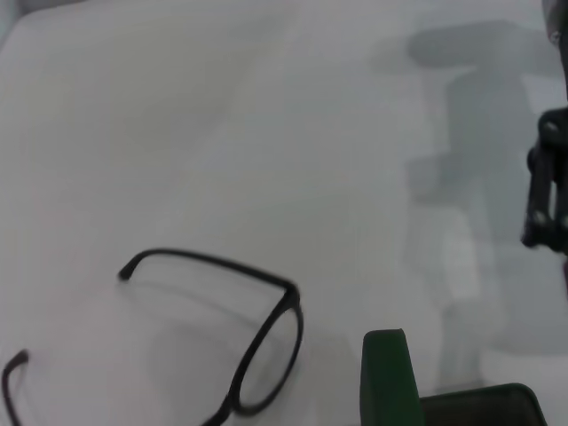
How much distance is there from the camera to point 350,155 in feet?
1.603

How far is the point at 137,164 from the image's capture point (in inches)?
21.29

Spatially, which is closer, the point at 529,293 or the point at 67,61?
the point at 529,293

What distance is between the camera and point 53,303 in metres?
0.467

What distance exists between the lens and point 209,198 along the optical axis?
1.633 ft

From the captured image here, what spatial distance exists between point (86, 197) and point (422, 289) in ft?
1.077

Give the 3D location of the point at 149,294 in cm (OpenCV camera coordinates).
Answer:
(-10.6, 6.5, 44.6)

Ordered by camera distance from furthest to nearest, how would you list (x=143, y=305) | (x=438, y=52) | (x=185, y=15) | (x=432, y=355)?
(x=185, y=15) > (x=438, y=52) > (x=143, y=305) > (x=432, y=355)

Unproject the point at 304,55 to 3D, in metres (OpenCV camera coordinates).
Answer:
(0.029, -0.173, 0.587)

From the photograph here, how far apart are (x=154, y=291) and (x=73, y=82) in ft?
1.029

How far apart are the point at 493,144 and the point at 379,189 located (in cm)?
10.3

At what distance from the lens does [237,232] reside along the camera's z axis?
463 millimetres

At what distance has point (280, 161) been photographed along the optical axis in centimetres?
50.3

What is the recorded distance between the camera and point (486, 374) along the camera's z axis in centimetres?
35.3

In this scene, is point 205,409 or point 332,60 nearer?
point 205,409

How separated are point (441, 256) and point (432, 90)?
0.612 ft

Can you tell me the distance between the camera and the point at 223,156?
1.711 ft
